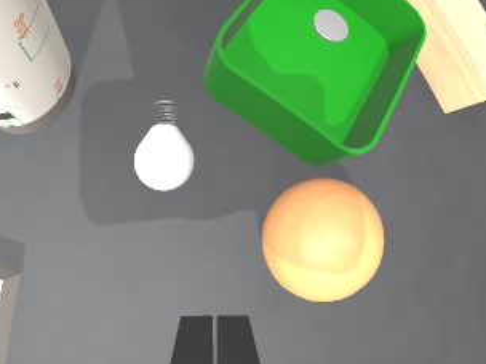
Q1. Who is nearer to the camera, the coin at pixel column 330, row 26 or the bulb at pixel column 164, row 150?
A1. Closer: the bulb

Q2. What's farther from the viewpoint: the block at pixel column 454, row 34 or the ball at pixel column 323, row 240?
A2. The farther one is the block.

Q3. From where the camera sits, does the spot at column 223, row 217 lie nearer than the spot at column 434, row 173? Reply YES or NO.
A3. YES

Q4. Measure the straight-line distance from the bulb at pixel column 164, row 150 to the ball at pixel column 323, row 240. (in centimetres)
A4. About 7.5 cm.

